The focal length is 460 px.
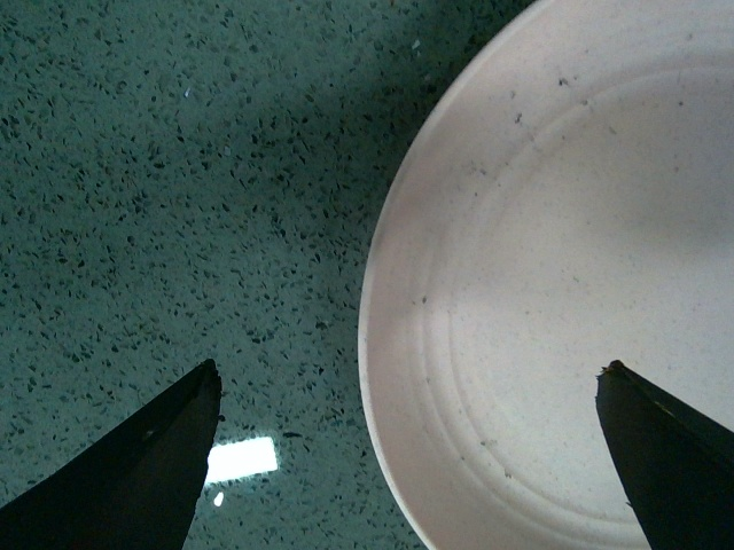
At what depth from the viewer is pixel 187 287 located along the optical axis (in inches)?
5.96

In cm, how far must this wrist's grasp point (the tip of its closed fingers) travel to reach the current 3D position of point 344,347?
5.6

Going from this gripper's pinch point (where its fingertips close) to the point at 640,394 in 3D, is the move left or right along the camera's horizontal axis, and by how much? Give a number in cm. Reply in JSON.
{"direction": "right", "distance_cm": 4.3}

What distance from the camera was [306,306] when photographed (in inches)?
6.02

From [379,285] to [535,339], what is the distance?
6.2cm

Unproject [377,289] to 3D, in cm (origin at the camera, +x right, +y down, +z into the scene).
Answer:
(0.3, 0.2, 12.5)

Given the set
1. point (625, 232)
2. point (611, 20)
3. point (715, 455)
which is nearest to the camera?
point (715, 455)

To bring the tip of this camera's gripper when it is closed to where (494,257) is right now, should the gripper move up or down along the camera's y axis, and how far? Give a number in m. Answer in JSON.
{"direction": "up", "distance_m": 0.029}

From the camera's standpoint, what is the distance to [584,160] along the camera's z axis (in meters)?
0.145

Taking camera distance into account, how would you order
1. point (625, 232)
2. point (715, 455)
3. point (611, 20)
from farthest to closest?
point (625, 232) → point (611, 20) → point (715, 455)

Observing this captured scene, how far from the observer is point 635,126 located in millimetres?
143

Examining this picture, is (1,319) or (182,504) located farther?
(1,319)

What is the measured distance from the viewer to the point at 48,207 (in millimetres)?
147

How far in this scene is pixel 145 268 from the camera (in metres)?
0.150

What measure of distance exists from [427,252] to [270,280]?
5.2 centimetres

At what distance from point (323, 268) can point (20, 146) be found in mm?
103

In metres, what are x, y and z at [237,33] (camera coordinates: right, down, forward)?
(-0.039, -0.076, 0.139)

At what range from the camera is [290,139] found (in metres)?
0.144

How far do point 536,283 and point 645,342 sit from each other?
0.141 feet

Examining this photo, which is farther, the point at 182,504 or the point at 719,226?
the point at 719,226

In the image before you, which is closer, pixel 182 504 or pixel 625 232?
pixel 182 504

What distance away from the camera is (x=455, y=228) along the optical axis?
147 millimetres

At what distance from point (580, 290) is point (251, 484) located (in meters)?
0.132

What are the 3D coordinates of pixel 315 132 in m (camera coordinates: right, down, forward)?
(-0.016, -0.047, 0.144)

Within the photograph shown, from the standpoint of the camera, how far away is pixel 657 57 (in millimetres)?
139

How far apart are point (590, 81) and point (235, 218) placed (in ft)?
0.390

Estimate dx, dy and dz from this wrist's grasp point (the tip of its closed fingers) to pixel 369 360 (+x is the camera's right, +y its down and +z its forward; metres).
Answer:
(-0.008, 0.000, 0.025)
